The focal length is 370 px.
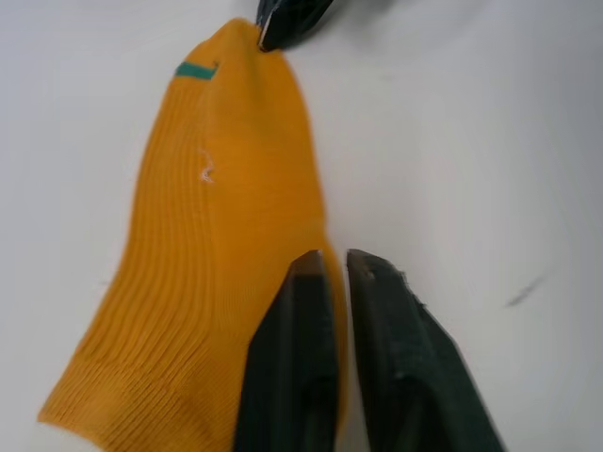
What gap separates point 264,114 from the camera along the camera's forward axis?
155mm

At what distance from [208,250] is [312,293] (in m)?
0.062

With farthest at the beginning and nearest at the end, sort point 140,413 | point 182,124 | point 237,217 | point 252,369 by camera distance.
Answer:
1. point 182,124
2. point 237,217
3. point 140,413
4. point 252,369

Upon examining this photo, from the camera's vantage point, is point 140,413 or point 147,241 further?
point 147,241

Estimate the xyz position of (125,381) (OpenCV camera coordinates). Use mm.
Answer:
(-48, 43, 101)

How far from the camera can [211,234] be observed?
5.04 inches

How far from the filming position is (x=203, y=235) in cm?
12.9

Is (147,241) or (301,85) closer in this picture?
(147,241)

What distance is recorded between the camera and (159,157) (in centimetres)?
15.6

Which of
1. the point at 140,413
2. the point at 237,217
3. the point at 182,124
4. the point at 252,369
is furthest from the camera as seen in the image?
the point at 182,124

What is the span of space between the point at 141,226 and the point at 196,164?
0.102 feet

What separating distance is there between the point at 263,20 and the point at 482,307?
169 millimetres

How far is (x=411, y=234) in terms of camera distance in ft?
0.430

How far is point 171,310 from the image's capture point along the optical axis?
115 mm

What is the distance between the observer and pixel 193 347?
0.347 feet

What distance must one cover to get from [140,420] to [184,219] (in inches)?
2.57

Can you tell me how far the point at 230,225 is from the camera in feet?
0.419

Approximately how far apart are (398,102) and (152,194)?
11.3 centimetres

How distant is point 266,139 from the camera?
0.475 feet

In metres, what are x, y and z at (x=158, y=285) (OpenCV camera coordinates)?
(-0.047, 0.020, 0.122)

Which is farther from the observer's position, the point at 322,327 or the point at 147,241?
the point at 147,241

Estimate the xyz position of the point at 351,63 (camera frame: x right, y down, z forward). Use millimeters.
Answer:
(25, -81, 187)

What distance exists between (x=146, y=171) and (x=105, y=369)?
82 millimetres
